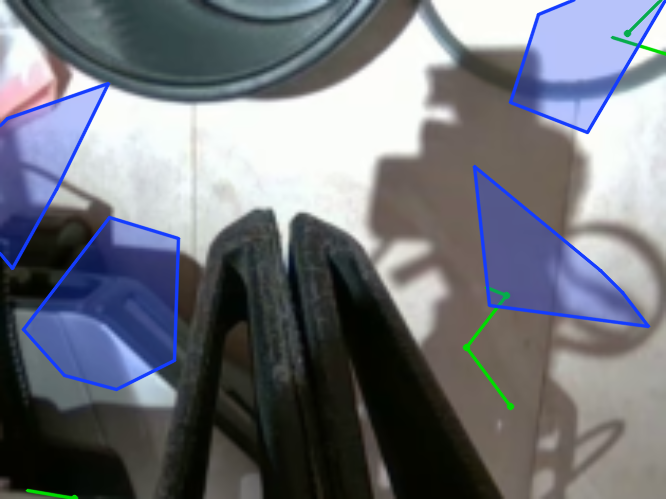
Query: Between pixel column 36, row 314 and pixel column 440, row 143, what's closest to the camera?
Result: Pixel column 36, row 314.
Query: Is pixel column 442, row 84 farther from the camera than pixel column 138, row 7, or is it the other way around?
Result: Pixel column 442, row 84.
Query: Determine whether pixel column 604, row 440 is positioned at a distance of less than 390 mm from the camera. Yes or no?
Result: No.
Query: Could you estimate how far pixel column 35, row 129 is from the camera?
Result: 793 mm.
